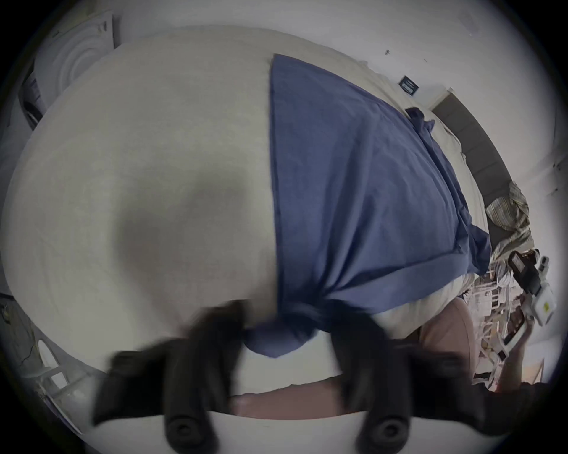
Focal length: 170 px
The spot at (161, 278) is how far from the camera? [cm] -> 9.6 centimeters
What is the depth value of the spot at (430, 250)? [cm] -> 19.9 centimeters
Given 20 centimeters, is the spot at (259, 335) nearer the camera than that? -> Yes
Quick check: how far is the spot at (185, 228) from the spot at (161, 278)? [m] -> 0.041 meters
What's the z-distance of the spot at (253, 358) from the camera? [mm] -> 105 millimeters
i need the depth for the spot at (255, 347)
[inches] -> 3.9 inches
